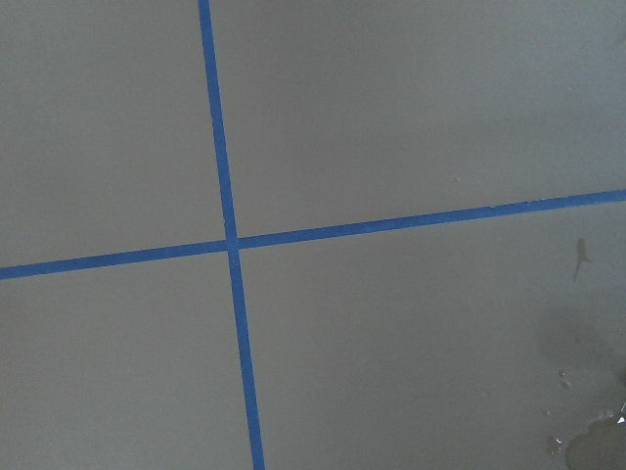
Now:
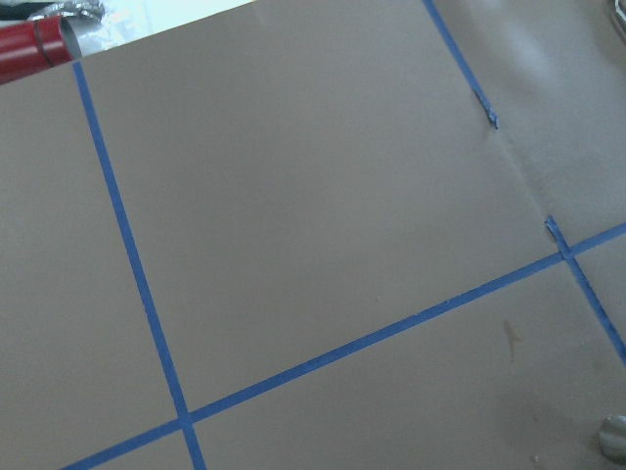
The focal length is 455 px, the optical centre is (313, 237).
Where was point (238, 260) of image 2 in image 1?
[321, 98]
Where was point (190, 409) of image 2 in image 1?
[239, 235]
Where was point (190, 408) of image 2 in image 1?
[239, 234]
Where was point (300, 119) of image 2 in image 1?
out of view
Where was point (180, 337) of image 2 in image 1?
[244, 162]
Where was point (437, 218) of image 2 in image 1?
[548, 112]
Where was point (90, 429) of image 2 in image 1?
[138, 227]
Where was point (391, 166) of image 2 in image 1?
[517, 39]
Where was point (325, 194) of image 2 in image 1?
[434, 50]
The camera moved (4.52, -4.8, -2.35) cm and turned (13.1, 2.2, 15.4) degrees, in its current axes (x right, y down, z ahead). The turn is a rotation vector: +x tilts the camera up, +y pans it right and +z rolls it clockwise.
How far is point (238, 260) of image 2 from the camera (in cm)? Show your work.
In image 1: (321, 98)
Lens distortion: small
With the camera's turn undone = (321, 98) rotated by (-13.1, -2.2, -15.4) degrees = (282, 210)
Shift in y = 210 - 260 = -50 px
Pixels from centre = 210 - 237 = -27 px
Depth = (focal length * move down - pixels from centre * move ahead) / shift = (455 * (-4.8) - (-27) * (-2.35)) / (-50) = (-2184 - 63.45) / (-50) = -2247.45 / (-50) = 44.9 cm
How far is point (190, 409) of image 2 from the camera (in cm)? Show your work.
In image 1: (239, 235)
Lens distortion: small
With the camera's turn undone = (239, 235) rotated by (-13.1, -2.2, -15.4) degrees = (235, 363)
Shift in y = 363 - 409 = -46 px
Pixels from centre = 363 - 237 = 126 px
Depth = (focal length * move down - pixels from centre * move ahead) / shift = (455 * (-4.8) - 126 * (-2.35)) / (-46) = (-2184 - (-296.1)) / (-46) = -1887.9 / (-46) = 41.0 cm
